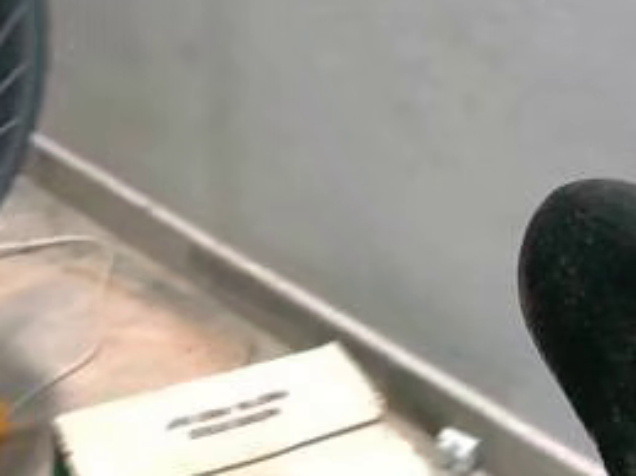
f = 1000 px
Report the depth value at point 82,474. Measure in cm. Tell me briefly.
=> Point 82,474 lies at roughly 79.1 centimetres from the camera.
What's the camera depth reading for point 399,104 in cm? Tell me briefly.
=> Relative to the camera, point 399,104 sits at a depth of 86.9 centimetres.
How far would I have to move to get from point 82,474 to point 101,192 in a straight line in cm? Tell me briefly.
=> From point 82,474 to point 101,192 it is 47.9 centimetres.
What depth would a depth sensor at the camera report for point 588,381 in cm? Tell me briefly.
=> In camera coordinates, point 588,381 has a depth of 9.7 centimetres.
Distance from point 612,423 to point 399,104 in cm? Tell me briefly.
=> Going straight from point 399,104 to point 612,423 covers 78.8 centimetres.
